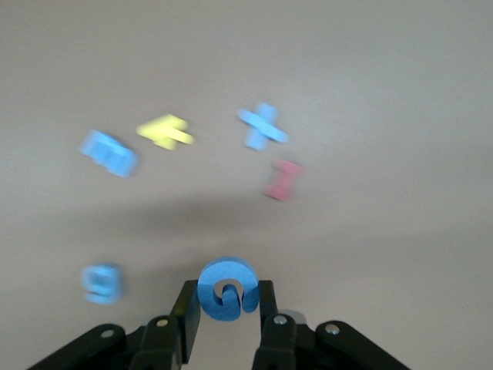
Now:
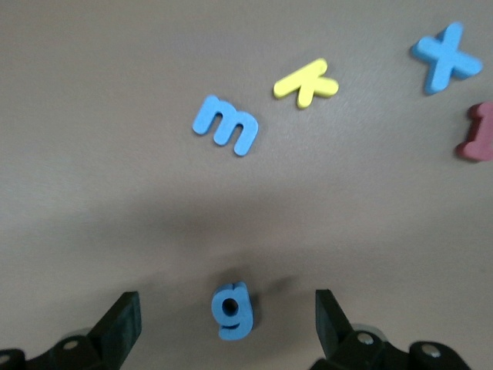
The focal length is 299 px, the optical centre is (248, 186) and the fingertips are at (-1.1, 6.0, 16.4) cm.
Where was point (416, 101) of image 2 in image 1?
[243, 153]
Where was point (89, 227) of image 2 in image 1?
out of view
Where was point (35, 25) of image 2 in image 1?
out of view
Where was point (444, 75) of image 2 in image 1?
[261, 139]
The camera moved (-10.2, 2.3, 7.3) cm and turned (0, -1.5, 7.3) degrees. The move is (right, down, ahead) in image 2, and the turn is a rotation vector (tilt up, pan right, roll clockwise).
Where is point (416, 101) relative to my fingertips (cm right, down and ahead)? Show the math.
Same point in image 1: (243, 153)
Lens distortion: small
Without the rotation = (243, 153) rotated by (0, 1.5, -7.3) degrees = (247, 153)
Shift in x = 247 - 416 = -169 px
Pixels from centre = 247 - 248 = -1 px
Depth = (focal length · move right - pixels from centre · move ahead) / shift = (299 · (-10.2) - (-1) · 7.3) / (-169) = (-3049.8 - (-7.3)) / (-169) = -3042.5 / (-169) = 18.0 cm
Right of the camera = (x - centre x) · depth / focal length = (416 - 248) · 18.0 / 299 = 10.1 cm
Down from the camera = (y - centre y) · depth / focal length = (101 - 186) · 18.0 / 299 = -5.1 cm
Offset = (right, down, depth) - fingertips = (10.1, -5.1, 18.0) - (-1.1, 6.0, 16.4) = (11.2, -11.1, 1.6) cm
Between the fingers? no
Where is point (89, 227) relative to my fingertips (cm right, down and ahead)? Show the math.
Same point in image 1: out of view, so can't triangulate
Depth ≈ 18.9 cm
Right of the camera = (x - centre x) · depth / focal length = (89 - 248) · 18.9 / 299 = -10.1 cm
Down from the camera = (y - centre y) · depth / focal length = (227 - 186) · 18.9 / 299 = 2.6 cm
Offset = (right, down, depth) - fingertips = (-10.1, 2.6, 18.9) - (-1.1, 6.0, 16.4) = (-9.0, -3.4, 2.5) cm
Between the fingers? no
